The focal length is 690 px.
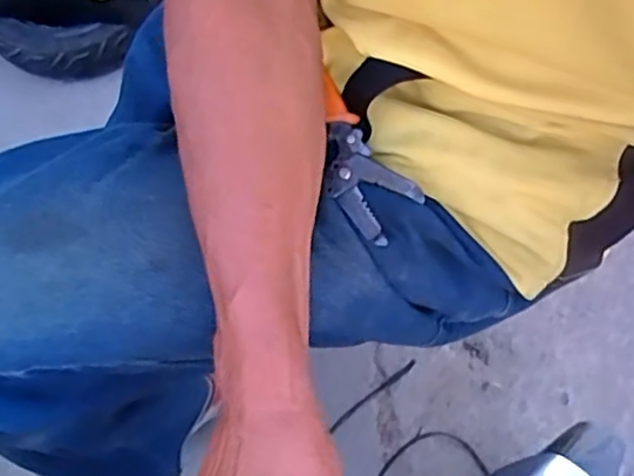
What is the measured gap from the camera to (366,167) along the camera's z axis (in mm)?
412

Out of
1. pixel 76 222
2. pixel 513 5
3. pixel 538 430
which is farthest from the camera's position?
pixel 538 430

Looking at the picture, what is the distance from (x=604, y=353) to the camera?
3.341 feet

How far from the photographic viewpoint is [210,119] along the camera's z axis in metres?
0.362

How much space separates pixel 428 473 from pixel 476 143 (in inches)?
26.48

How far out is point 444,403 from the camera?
0.983 meters

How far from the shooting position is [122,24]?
1.067 metres

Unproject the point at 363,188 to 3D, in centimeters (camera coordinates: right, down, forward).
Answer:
(2.8, -3.0, 41.4)

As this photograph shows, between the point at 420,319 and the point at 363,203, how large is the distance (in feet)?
0.299

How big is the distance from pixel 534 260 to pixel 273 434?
7.62 inches

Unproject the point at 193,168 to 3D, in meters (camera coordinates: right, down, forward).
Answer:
(-0.067, -0.038, 0.372)

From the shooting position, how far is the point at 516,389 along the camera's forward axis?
100.3 cm

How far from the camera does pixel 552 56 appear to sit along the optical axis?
320 mm

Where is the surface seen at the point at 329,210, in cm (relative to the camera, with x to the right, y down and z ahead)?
(0.7, -1.7, 41.5)

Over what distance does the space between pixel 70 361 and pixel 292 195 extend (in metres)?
0.182

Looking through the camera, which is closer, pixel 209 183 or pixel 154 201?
pixel 209 183

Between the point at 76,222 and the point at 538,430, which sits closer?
the point at 76,222

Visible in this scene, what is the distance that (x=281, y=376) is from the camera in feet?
1.170

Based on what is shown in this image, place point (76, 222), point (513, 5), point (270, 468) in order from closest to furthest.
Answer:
point (513, 5) < point (270, 468) < point (76, 222)

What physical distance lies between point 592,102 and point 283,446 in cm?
23.0

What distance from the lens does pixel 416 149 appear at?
410mm

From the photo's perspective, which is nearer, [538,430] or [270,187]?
[270,187]

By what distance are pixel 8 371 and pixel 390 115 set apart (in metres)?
0.287
